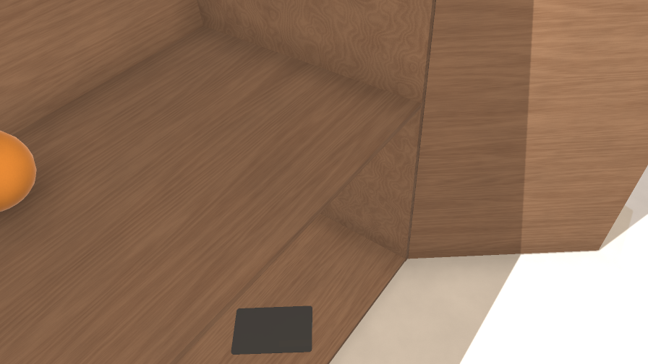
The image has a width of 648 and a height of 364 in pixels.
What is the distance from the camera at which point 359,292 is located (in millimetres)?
548

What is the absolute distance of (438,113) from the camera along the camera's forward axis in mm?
424

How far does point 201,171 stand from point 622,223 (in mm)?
527

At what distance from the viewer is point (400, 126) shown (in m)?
0.396

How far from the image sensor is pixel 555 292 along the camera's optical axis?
1.769 ft

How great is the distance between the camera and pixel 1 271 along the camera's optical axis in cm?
31.3

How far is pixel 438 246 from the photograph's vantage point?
22.15 inches

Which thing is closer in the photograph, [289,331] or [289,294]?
[289,331]

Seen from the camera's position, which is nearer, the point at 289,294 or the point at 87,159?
the point at 87,159

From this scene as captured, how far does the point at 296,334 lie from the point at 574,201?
33.0 centimetres

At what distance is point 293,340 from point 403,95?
28.1cm

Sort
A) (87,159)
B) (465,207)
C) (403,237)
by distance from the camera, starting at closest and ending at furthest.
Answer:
(87,159) → (465,207) → (403,237)

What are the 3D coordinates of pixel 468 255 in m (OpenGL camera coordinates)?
(0.174, -0.089, -0.576)

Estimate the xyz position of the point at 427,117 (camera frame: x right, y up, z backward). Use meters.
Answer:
(0.092, 0.058, -0.426)

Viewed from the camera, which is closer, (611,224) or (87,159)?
(87,159)

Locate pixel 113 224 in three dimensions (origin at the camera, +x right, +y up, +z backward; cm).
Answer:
(-14.8, -3.0, -33.6)

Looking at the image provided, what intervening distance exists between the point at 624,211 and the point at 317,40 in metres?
0.460

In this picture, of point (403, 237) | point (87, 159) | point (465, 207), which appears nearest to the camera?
point (87, 159)

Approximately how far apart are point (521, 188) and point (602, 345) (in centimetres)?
18.3

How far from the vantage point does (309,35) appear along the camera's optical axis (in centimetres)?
44.6

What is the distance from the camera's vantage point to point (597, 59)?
386 mm

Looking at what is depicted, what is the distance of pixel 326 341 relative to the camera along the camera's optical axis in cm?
50.8

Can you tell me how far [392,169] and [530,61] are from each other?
0.165 meters
